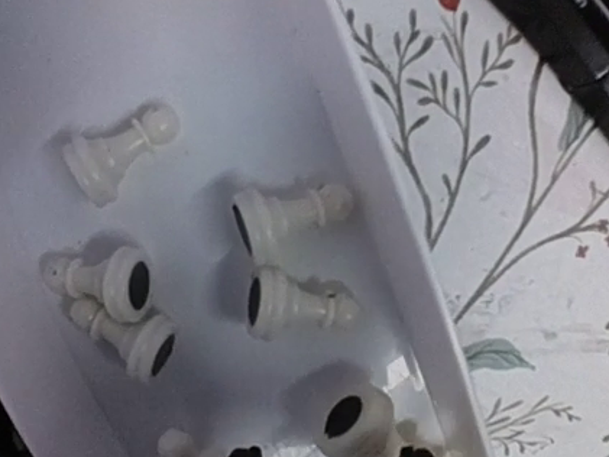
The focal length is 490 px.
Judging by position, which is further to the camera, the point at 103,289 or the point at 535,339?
the point at 535,339

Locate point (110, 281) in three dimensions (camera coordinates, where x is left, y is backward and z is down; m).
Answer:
(0.040, -0.097, 0.011)

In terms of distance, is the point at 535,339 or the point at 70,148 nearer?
the point at 70,148

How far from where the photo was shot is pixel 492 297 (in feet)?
0.379

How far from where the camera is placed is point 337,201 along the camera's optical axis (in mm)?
103

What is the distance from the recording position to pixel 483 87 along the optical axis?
0.358ft

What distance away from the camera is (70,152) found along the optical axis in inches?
3.63

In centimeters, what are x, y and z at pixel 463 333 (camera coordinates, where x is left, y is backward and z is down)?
(-3.9, -11.6, 2.6)

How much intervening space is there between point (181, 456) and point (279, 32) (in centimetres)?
10.4

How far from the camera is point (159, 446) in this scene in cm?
11.1

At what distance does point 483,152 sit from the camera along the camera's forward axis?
0.365ft

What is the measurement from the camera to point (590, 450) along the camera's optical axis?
0.125 m

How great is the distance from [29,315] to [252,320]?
51 millimetres

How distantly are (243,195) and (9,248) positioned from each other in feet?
0.182

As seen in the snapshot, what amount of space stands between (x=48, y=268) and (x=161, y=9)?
64mm

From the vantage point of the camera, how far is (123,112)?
10.2 centimetres

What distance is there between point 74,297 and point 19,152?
36 millimetres

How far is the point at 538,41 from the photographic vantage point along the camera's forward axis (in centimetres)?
10.4

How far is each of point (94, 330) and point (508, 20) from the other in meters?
0.122

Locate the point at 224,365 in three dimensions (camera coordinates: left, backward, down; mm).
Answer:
(19, -111, 32)
